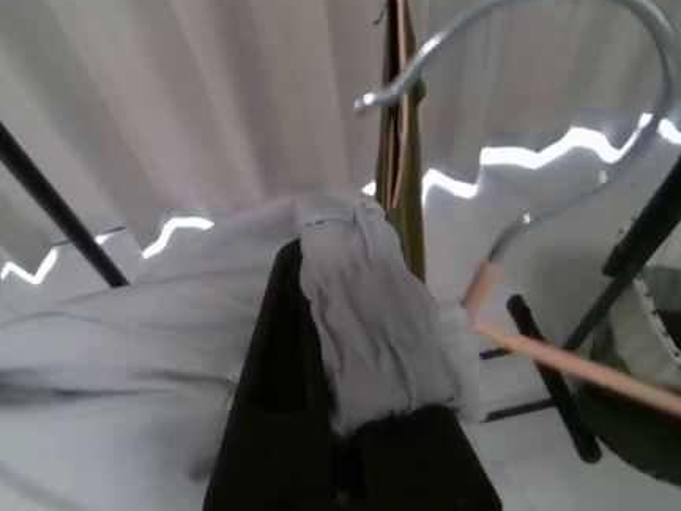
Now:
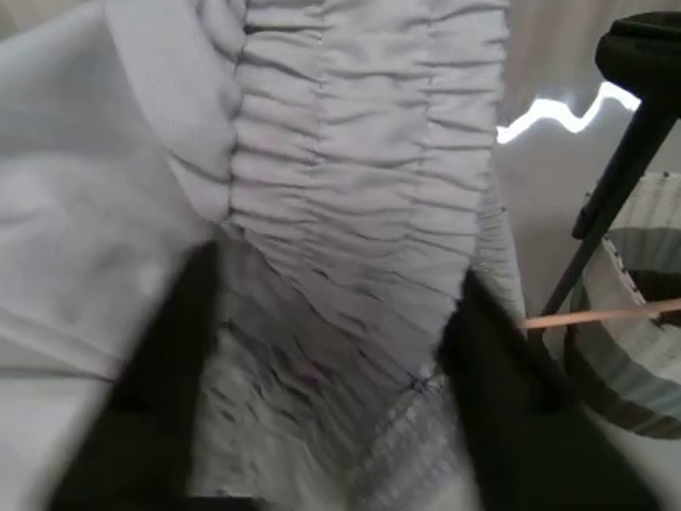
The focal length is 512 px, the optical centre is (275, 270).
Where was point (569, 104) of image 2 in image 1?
[608, 135]
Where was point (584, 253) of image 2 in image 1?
[612, 290]
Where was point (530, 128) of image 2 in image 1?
[563, 156]
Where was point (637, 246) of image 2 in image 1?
[668, 286]
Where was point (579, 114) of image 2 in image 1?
[617, 145]
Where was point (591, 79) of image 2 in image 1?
[633, 110]
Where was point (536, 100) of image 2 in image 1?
[571, 128]
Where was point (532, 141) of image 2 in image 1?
[564, 168]
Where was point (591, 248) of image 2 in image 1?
[621, 286]
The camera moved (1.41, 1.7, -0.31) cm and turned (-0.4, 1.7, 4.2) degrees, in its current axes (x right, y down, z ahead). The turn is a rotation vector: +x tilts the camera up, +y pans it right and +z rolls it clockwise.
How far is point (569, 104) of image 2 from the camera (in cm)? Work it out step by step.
Same point in image 1: (608, 135)
Lens distortion: small
With the camera's turn undone = (608, 135) rotated by (0.4, -1.7, -4.2) degrees = (577, 111)
Disparity in x = 577 − 569 = 8 px, too small to triangulate
Estimated depth ≈ 154.2 cm
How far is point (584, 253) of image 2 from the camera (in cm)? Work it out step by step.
Same point in image 1: (612, 290)
Lens distortion: small
With the camera's turn undone = (612, 290) rotated by (0.4, -1.7, -4.2) degrees = (591, 262)
Disparity in y = 262 − 253 = 9 px, too small to triangulate
Estimated depth ≈ 88.3 cm
